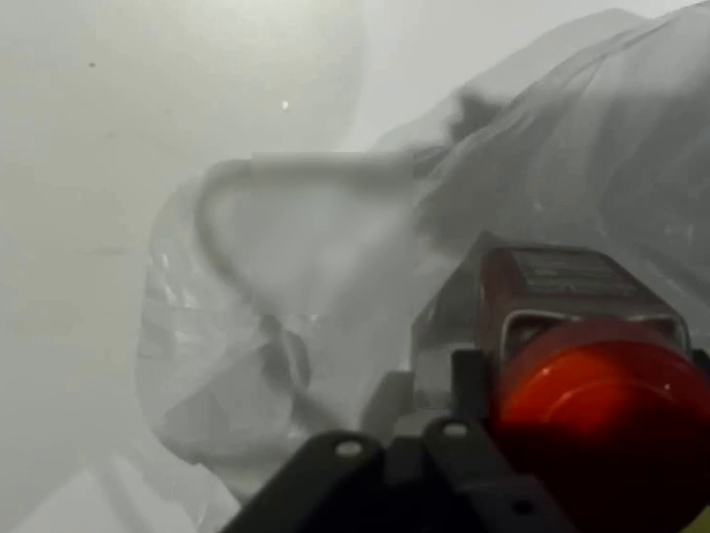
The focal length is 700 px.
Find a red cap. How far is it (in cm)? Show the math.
Location: (609, 418)
Opposite edges: (531, 342), (700, 511)
Size in the image = sqrt((700 - 531)^2 + (511 - 342)^2) = 239 px
Physical size: about 4.5 cm
Depth = focal length * physical size / size in the image = 700 * 4.5 / 239 = 13.2 cm
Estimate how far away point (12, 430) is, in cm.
27.9
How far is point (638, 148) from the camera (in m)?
0.224
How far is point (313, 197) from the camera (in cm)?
24.0
